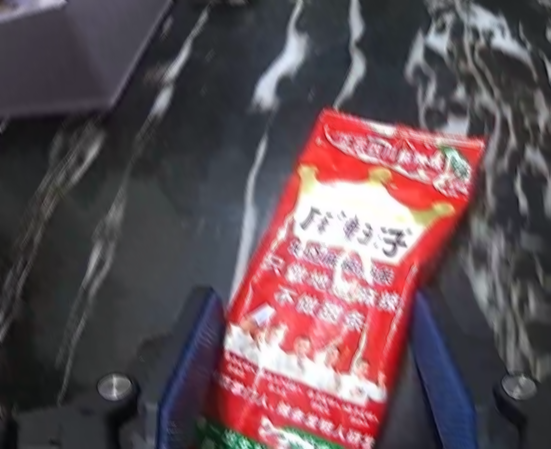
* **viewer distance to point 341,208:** 0.135 m
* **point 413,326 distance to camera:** 0.113 m
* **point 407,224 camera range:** 0.127 m
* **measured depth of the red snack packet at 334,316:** 0.115 m
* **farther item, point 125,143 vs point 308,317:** point 125,143
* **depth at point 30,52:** 0.175 m
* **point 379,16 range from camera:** 0.205 m
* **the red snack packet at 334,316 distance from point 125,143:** 0.121 m
